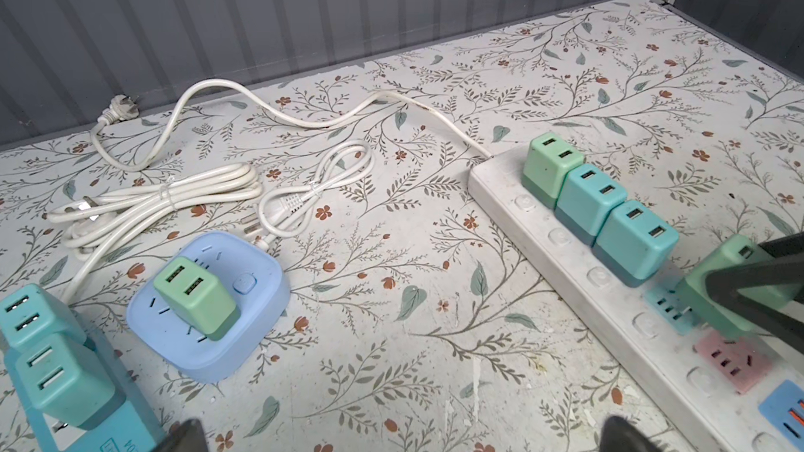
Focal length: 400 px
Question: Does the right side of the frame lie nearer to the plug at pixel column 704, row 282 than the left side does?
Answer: yes

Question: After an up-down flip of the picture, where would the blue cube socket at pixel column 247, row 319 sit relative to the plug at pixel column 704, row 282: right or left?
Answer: left

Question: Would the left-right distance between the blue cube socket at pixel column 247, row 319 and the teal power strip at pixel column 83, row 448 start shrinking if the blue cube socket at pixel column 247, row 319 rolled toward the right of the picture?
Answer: no

